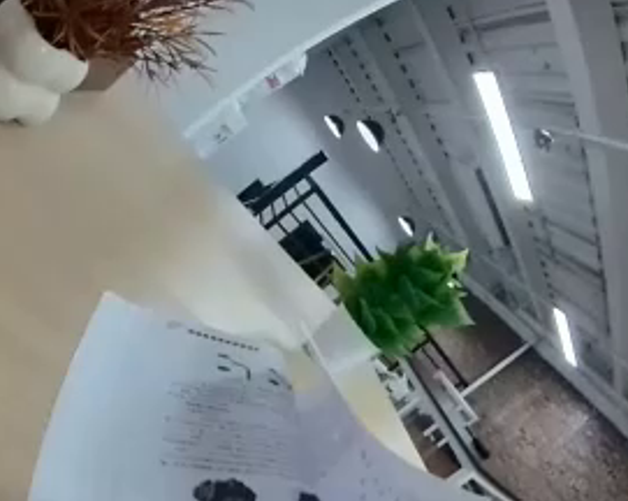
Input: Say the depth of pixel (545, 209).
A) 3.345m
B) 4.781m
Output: A) 3.345m
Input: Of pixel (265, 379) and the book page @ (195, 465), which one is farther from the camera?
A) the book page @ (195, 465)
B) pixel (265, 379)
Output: B) pixel (265, 379)
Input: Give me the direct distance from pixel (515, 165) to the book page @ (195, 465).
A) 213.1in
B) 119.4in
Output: B) 119.4in
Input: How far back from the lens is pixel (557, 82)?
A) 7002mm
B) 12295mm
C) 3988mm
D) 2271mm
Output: D) 2271mm
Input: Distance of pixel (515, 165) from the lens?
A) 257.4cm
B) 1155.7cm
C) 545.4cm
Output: A) 257.4cm
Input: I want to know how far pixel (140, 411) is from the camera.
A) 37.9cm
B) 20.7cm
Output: B) 20.7cm
